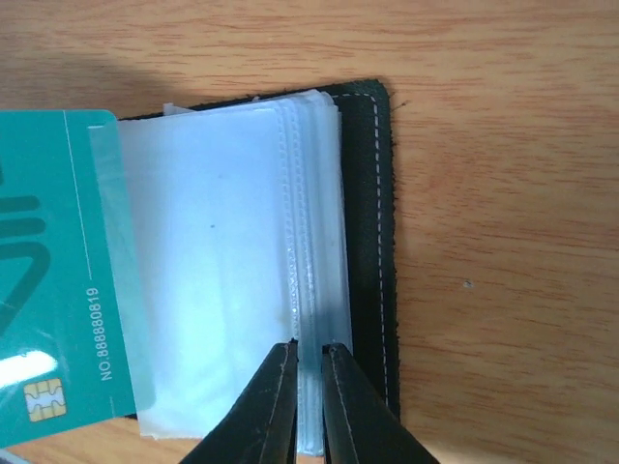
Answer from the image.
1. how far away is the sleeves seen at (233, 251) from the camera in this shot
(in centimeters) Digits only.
10.1
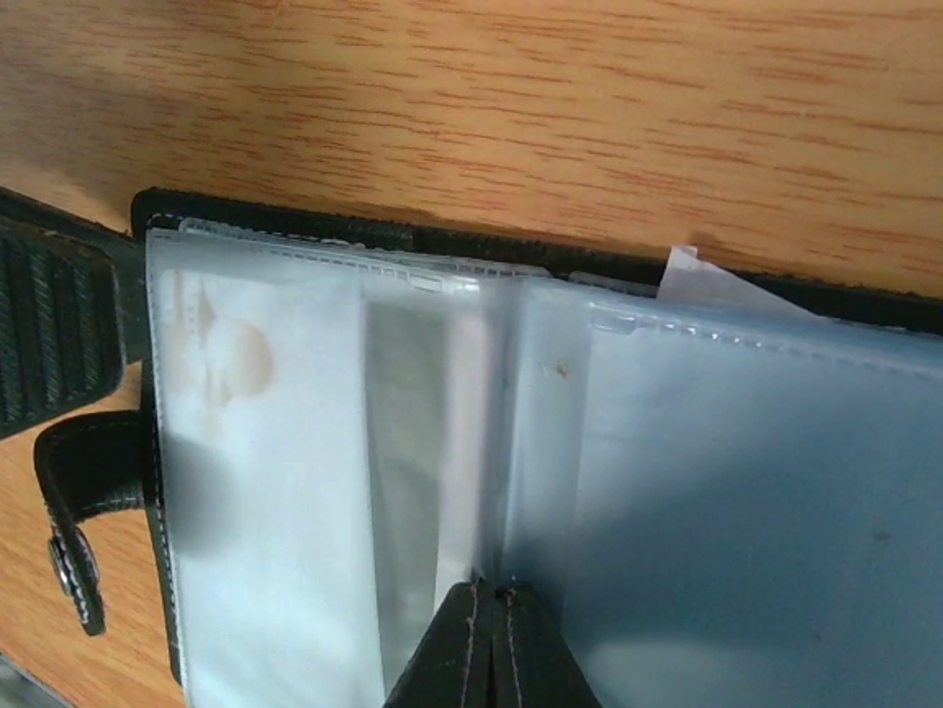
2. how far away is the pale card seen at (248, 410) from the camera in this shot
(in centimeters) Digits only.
9.9
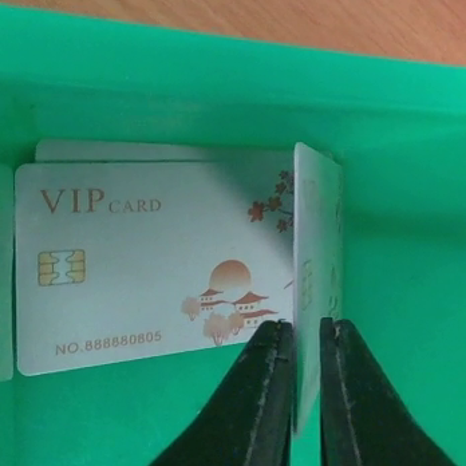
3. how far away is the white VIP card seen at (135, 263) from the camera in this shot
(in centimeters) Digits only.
14.5
